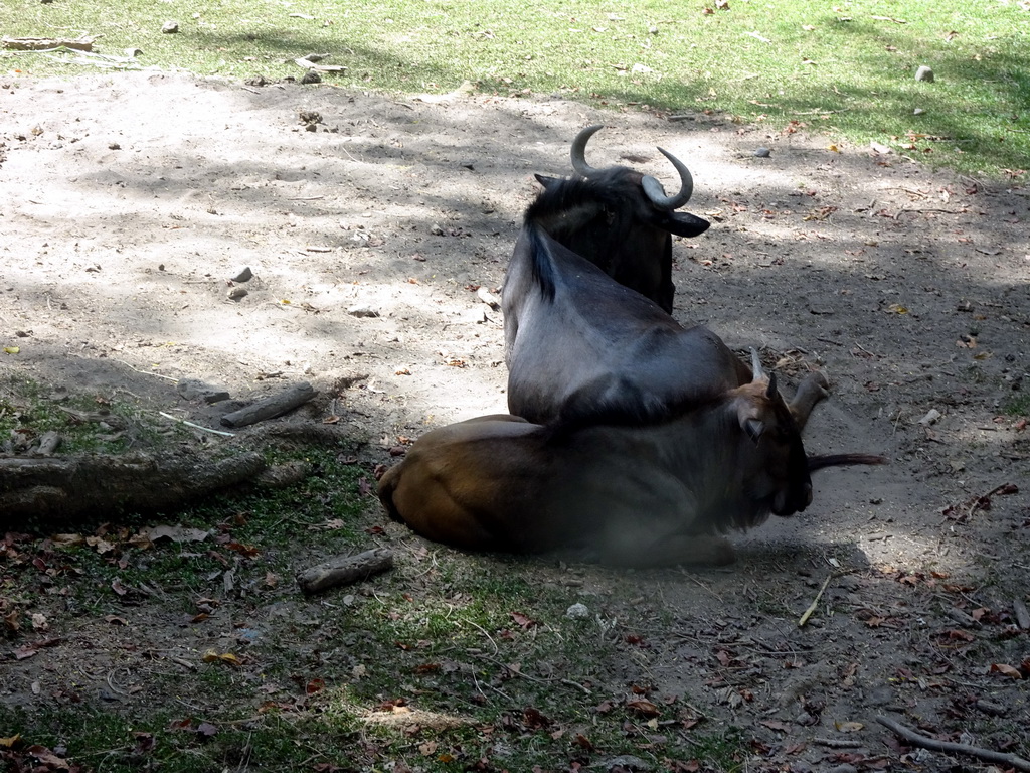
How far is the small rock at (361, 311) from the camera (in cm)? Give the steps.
Endpoints: (347, 312), (379, 312)
Physical span: about 23.4 cm
Apparent span = 379 - 347 = 32 px
Focal length: about 1110 px
Depth = focal length * physical span / apparent span = 1110 * 23.4 / 32 = 811.7 cm
